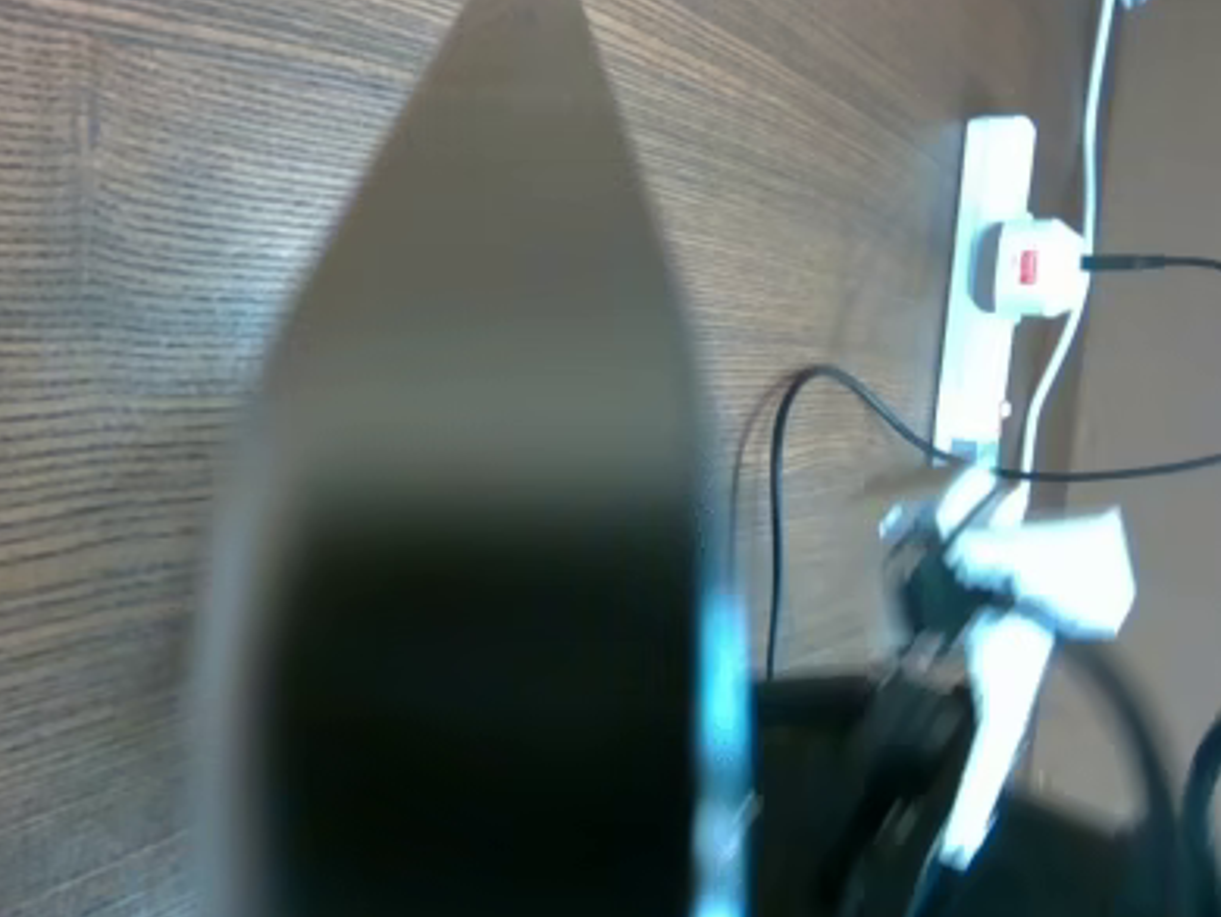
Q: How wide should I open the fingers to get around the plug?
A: 1.7 inches
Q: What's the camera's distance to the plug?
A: 20.0 inches
